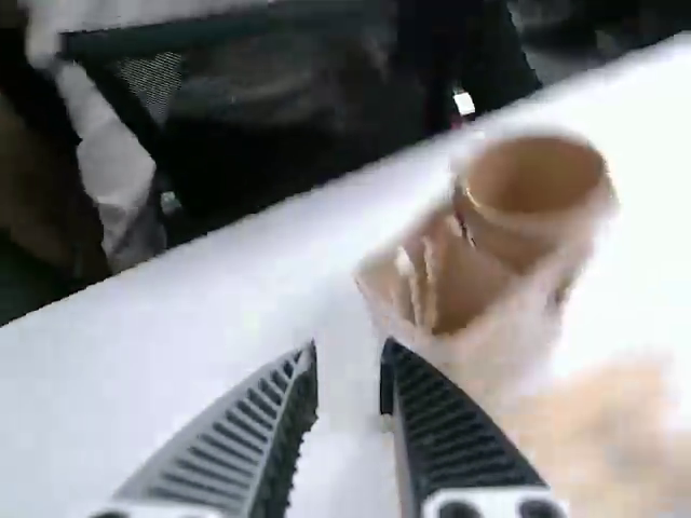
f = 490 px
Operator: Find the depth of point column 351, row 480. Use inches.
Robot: About 14 in.
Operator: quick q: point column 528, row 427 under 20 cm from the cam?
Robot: Nope.
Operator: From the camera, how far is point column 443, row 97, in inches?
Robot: About 27 in.
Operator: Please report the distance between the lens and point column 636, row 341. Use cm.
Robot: About 37 cm.
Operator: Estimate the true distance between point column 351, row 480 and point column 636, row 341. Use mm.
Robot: About 238 mm.
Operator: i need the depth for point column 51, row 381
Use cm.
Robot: About 44 cm.
